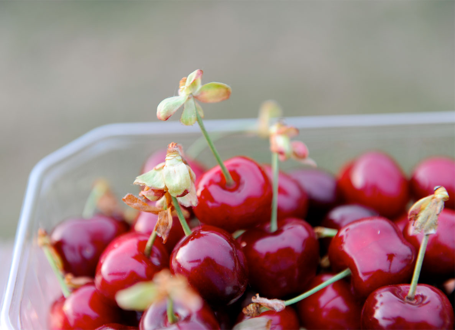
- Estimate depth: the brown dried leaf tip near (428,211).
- Approximately 7.5 inches
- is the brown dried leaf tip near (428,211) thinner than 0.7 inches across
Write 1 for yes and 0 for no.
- 1
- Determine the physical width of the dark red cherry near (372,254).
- Approximately 1.0 inches
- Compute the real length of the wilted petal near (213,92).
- Approximately 0.4 inches
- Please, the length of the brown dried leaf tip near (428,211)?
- Approximately 0.6 inches
